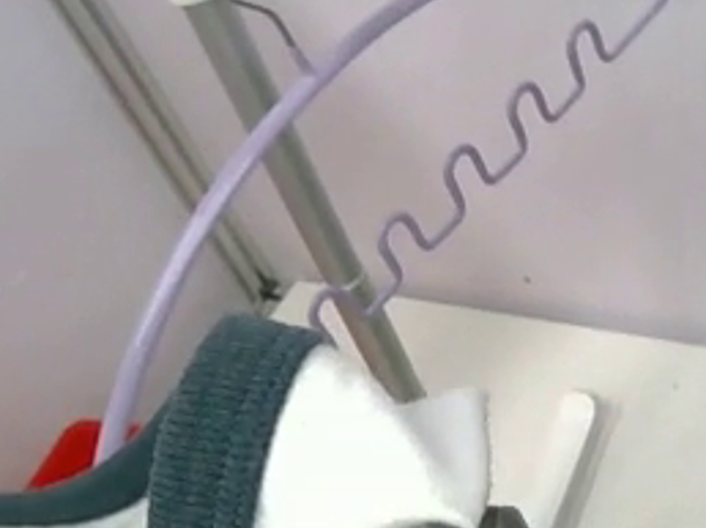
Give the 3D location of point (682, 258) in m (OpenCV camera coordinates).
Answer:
(0.260, -0.005, 0.826)

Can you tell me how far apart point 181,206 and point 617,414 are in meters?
0.493

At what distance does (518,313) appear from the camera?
3.240 feet

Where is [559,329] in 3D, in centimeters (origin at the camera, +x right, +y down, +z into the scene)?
(18.5, 5.9, 94.6)

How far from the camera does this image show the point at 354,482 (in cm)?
14.7

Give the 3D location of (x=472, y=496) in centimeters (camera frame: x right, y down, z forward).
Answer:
(1.6, 3.1, 14.1)

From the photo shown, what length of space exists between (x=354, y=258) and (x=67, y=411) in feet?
1.912

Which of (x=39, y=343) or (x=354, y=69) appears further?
(x=39, y=343)

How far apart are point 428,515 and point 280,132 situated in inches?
12.20

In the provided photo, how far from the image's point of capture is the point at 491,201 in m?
0.899

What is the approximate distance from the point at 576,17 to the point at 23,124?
0.490m

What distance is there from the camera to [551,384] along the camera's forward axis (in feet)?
2.968

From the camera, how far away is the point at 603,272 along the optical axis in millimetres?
888

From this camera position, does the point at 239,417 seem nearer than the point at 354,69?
Yes

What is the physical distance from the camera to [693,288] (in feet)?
2.766

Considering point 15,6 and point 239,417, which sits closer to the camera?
point 239,417

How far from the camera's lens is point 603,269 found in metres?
0.885

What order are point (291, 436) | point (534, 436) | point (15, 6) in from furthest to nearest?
point (15, 6)
point (534, 436)
point (291, 436)

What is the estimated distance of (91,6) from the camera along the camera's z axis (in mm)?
977

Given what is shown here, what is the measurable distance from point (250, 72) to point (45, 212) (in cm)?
57.9

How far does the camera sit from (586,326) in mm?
945

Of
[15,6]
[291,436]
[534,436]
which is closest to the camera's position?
[291,436]

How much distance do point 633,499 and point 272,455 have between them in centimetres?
68.9
